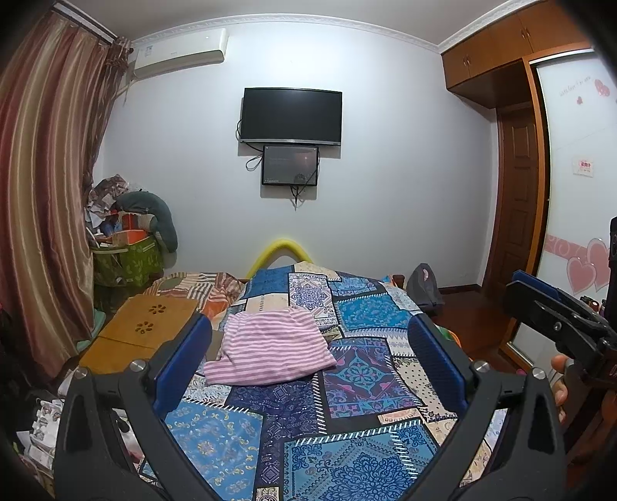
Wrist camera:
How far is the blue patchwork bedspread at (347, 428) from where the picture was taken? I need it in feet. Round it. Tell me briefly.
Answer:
Somewhere near 1 foot.
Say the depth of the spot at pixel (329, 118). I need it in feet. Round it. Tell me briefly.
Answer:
Close to 5 feet.
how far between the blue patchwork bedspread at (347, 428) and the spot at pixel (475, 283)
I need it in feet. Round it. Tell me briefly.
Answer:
Best guess: 8 feet.
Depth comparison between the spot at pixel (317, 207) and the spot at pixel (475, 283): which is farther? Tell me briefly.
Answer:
the spot at pixel (475, 283)
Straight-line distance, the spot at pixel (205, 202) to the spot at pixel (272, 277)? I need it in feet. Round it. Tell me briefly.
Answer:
Looks like 3 feet.
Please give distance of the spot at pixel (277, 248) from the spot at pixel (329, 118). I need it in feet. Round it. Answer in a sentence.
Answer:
I get 3 feet.
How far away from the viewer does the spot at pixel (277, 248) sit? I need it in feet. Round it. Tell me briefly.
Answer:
Close to 6 feet.
